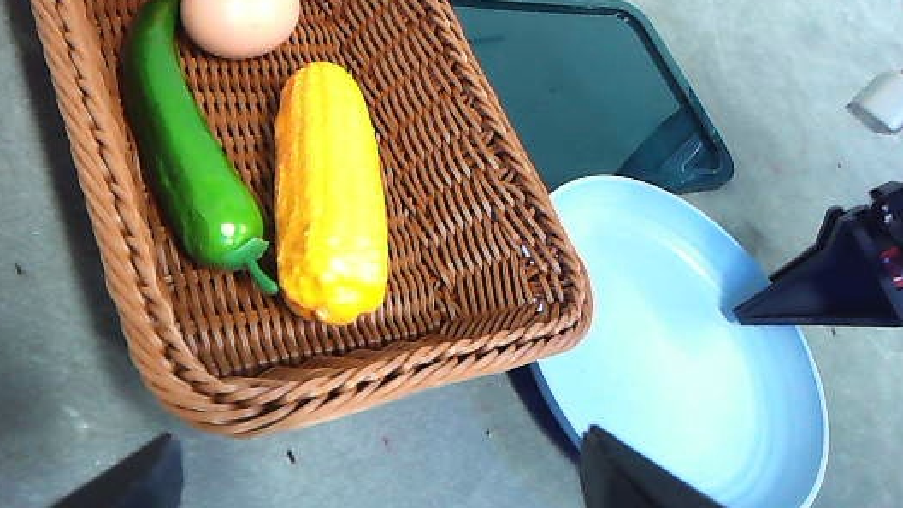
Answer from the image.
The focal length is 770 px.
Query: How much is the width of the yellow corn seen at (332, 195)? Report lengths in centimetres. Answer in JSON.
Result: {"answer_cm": 5}
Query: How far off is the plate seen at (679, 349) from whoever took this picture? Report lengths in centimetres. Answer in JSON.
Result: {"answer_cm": 43}
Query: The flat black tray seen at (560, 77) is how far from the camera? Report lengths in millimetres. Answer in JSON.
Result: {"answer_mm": 515}
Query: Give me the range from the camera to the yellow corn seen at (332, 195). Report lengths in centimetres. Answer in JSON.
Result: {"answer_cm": 31}
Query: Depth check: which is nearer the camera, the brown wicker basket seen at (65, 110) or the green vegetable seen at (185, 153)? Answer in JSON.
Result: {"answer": "brown wicker basket"}
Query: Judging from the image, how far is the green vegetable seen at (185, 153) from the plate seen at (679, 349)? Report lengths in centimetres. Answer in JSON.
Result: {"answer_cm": 29}
